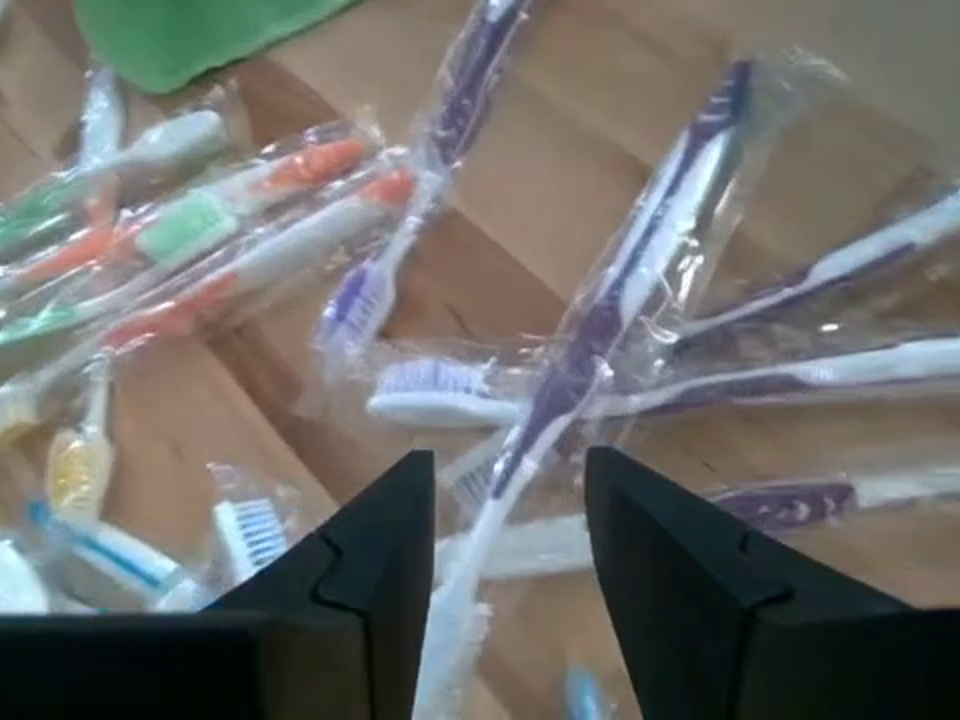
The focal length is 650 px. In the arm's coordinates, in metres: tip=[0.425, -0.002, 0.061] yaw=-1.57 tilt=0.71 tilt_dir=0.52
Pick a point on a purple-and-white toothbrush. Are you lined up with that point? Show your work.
Purple-and-white toothbrush: at (577, 381)
Where the gripper would land, going straight down: (596, 487)
Error right in the picture: about -0.002 m
Error up in the picture: about 0.026 m
Picture right, in the arm's axes = (cos(yaw), sin(yaw)) = (cos(-1.57), sin(-1.57)) = (0.001, -1.000)
Picture up, in the arm's axes = (-sin(yaw), cos(yaw)) = (1.000, 0.001)
Move = error right * picture right + error up * picture up = -0.002 * (0.001, -1.000) + 0.026 * (1.000, 0.001) = (0.026, 0.002) m
New position = tip + move = (0.425, -0.002) + (0.026, 0.002) = (0.451, 0.000) m
Distance to move = sqrt(0.026^2 + 0.002^2) = 0.026 m
Lined up (within 0.02 m)? 0.026 >= 0.02, so no
